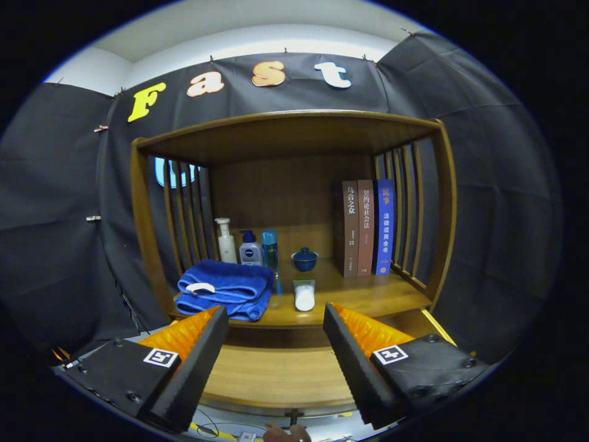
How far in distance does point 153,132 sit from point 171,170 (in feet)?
2.821

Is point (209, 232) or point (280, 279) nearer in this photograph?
point (280, 279)

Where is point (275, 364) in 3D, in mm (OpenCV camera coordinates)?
(-30, 332, 306)

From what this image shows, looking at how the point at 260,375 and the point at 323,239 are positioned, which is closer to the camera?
the point at 260,375

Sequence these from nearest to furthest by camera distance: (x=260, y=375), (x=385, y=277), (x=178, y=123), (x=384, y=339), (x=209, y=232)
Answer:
1. (x=384, y=339)
2. (x=260, y=375)
3. (x=385, y=277)
4. (x=209, y=232)
5. (x=178, y=123)

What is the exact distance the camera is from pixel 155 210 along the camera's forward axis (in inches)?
35.83

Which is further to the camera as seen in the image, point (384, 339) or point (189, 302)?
point (189, 302)

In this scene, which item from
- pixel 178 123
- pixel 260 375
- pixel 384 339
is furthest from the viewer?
pixel 178 123

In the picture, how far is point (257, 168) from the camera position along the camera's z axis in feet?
2.009

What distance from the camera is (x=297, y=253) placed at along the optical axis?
0.554 metres

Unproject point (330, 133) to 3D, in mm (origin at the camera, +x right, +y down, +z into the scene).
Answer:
(73, -195, 354)

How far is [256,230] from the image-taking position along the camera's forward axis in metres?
0.639

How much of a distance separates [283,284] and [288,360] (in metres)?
0.212

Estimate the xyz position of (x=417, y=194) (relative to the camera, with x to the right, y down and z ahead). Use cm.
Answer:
(27.2, -6.9, 37.9)

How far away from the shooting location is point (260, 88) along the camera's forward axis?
0.946m

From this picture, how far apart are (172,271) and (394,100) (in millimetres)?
1854

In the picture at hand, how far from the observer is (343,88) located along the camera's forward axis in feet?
3.173

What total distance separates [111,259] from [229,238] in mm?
1022

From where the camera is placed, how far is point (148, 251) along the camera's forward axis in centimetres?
28.6

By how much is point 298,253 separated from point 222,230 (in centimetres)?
22.0

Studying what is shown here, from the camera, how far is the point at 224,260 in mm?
515

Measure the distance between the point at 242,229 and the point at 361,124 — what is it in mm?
500

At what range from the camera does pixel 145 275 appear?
96.8 cm
